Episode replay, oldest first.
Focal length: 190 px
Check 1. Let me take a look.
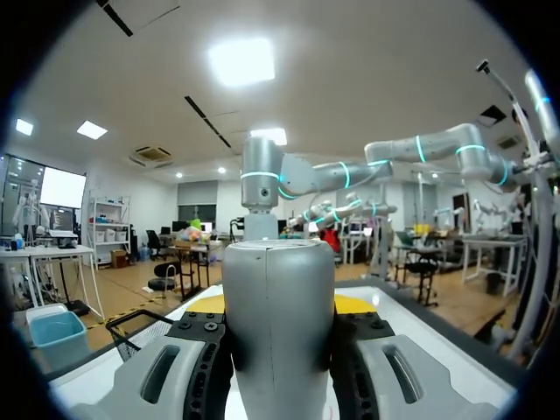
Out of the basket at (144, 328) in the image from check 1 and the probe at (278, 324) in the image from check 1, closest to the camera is the probe.
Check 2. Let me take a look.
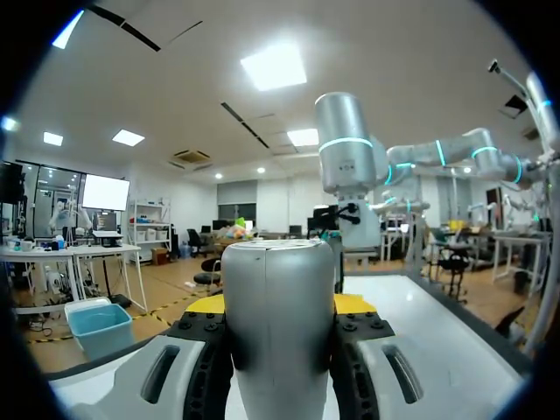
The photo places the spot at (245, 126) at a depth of 280 cm.
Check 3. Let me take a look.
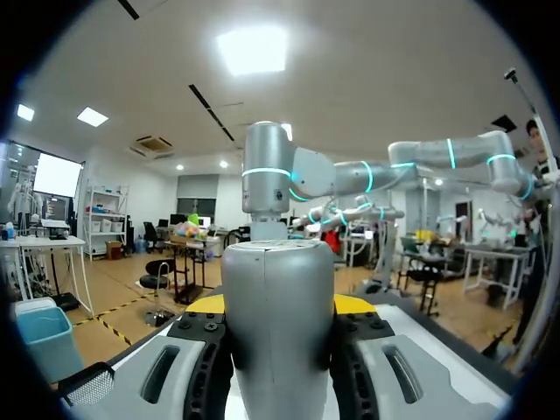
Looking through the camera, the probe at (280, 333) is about 6 cm away.
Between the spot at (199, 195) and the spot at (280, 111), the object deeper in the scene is the spot at (199, 195).
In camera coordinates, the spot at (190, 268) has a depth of 307 cm.
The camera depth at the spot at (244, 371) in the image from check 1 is 7 cm.
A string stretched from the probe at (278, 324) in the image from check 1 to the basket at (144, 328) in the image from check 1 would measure 40 cm.
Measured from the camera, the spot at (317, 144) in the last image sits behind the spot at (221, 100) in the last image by 138 cm.
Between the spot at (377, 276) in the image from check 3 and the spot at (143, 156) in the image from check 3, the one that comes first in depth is the spot at (377, 276) in the image from check 3.
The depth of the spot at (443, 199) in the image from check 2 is 396 cm.
